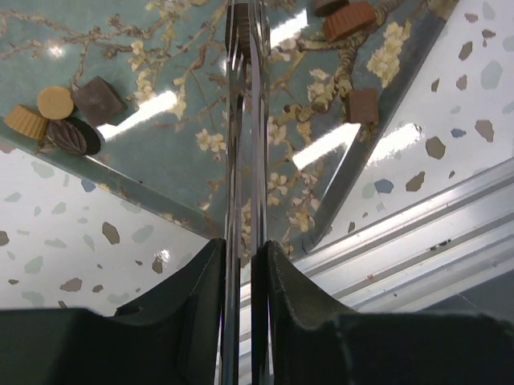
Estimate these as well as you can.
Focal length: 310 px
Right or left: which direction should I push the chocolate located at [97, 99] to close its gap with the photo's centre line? Right.
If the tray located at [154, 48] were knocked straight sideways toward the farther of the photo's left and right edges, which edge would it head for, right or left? Right.
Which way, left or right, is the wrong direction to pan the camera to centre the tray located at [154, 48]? Right.
